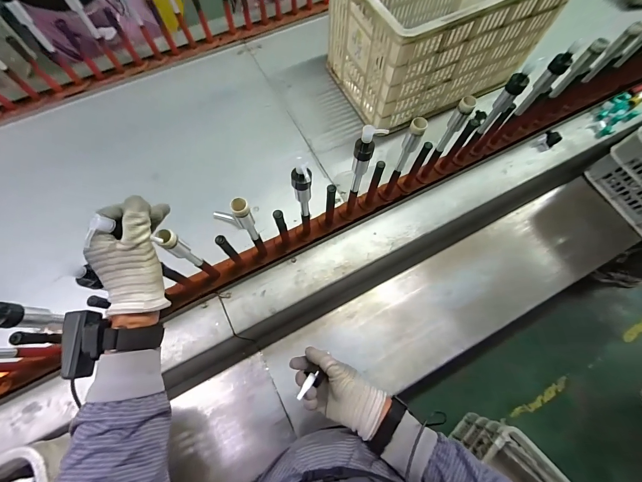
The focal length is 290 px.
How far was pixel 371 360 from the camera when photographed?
2.389 ft

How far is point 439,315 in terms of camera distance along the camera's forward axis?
0.762m

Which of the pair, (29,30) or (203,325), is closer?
(203,325)

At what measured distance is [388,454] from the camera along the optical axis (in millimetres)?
390

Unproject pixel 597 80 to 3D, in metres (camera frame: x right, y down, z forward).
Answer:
(0.664, -0.385, 0.692)

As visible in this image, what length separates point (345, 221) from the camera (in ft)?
2.065

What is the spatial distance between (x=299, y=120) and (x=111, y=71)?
51.9 cm

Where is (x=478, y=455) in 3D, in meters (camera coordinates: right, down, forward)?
(0.548, 0.746, 1.005)

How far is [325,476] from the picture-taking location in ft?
1.193

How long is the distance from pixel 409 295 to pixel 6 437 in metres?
0.849

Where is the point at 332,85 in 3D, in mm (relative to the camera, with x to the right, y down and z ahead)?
(33, -430, 797)

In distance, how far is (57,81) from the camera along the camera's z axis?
0.724 meters

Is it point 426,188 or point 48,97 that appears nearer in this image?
point 426,188

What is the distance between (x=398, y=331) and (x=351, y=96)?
24.63 inches

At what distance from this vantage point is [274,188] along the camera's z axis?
70.8 cm

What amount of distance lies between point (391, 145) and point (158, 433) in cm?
67.9

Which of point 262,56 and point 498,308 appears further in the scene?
point 262,56

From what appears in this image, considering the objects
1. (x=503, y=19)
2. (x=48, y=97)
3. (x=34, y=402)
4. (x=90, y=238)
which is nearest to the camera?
(x=90, y=238)

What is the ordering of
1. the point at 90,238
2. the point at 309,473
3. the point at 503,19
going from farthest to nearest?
1. the point at 503,19
2. the point at 309,473
3. the point at 90,238

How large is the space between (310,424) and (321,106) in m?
0.788

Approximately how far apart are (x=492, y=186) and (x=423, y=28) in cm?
38.5

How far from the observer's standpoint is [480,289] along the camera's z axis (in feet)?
2.530

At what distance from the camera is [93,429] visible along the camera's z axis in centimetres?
28.4
